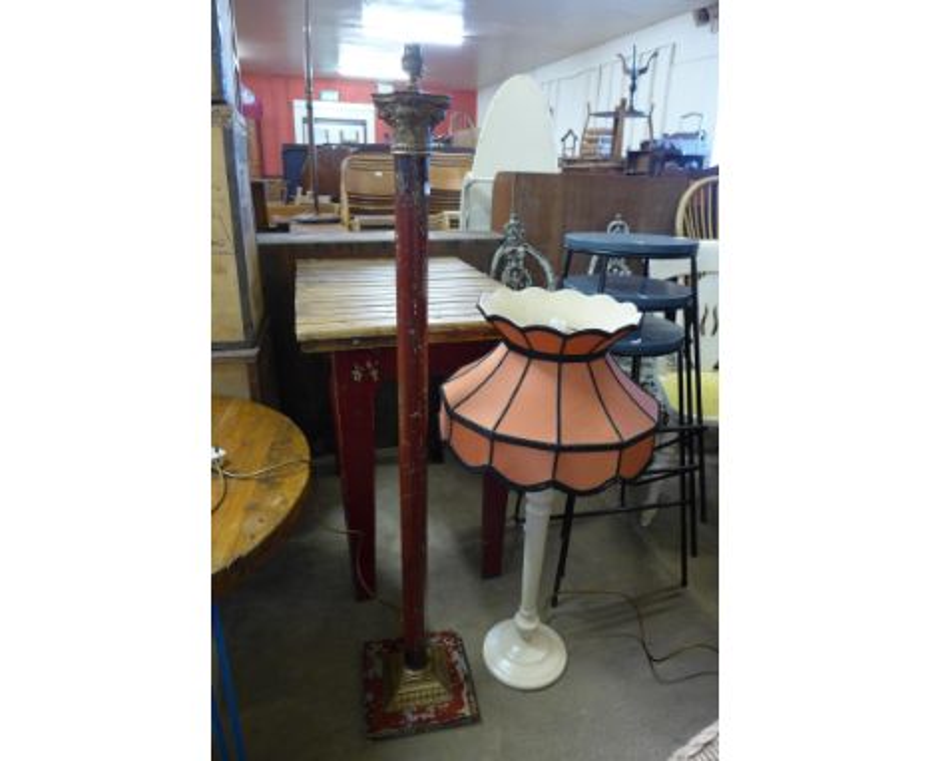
Prompt: The bar stool at (650, 301) or the point at (407, 259): which one is farther away from the camera?
Response: The bar stool at (650, 301)

Prompt: What's the z-distance of the wooden table at (371, 361) from the camera?
Response: 1.67 metres

Prompt: Is it the point at (411, 503) or the point at (518, 429) that's farther from the camera?
Response: The point at (411, 503)

Prompt: How far does the table lamp at (548, 435) sit from the bar stool at (650, 301)?
Response: 0.72 metres

Prompt: How far from the wooden table at (371, 361) is the point at (518, 429)?
Response: 0.56 metres

Prompt: How far is the point at (411, 503) away from the point at (407, 259)?
Response: 0.51 metres

Prompt: Depth order question: does the table lamp at (548, 435) come after the point at (413, 596) going away from the camera? Return a boolean.
Response: False

